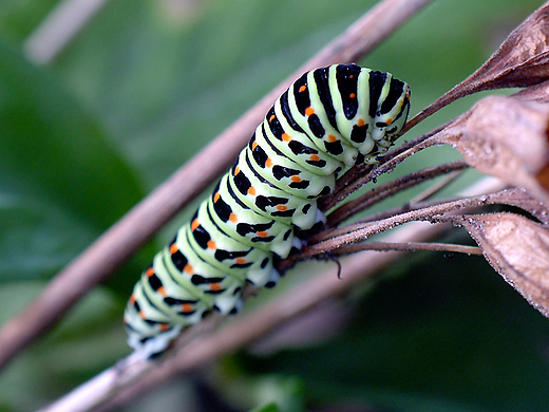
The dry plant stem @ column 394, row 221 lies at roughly 7.6 centimetres from the camera.
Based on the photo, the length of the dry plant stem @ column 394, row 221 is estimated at 2.4 centimetres.
